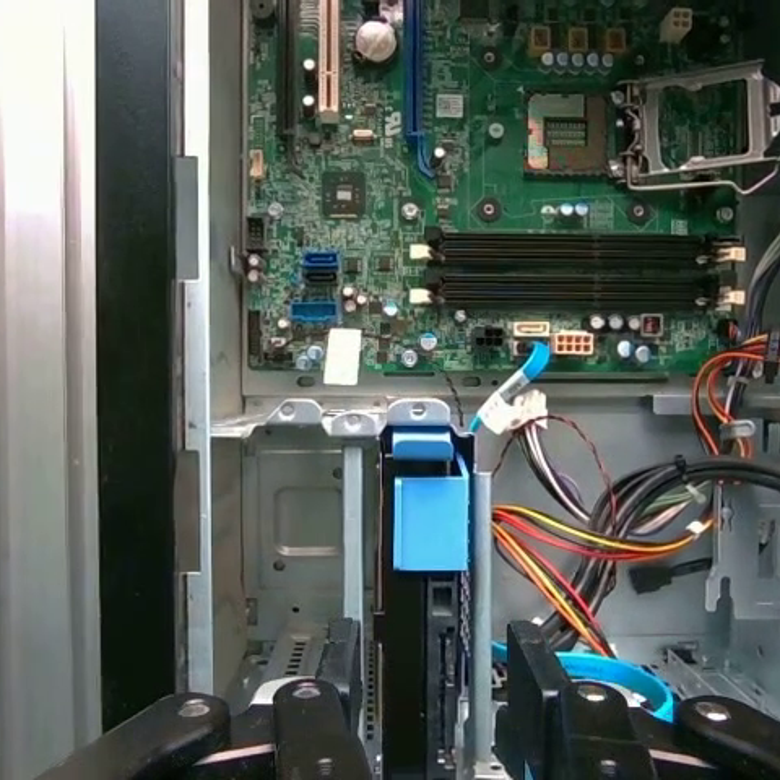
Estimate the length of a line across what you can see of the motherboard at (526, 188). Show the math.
Physical size: about 24.1 cm
Endpoints: (247, 188), (736, 188)
Apparent size = 736 - 247 = 489 px
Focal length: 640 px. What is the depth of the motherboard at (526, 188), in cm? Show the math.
Distance from the camera = focal length * physical size / apparent size = 640 * 24.1 / 489 = 31.5 cm
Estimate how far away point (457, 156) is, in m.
0.316
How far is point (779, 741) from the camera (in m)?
0.091
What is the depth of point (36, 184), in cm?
33.0
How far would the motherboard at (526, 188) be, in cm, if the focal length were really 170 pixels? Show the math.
Distance from the camera = focal length * physical size / apparent size = 170 * 24.1 / 489 = 8.4 cm
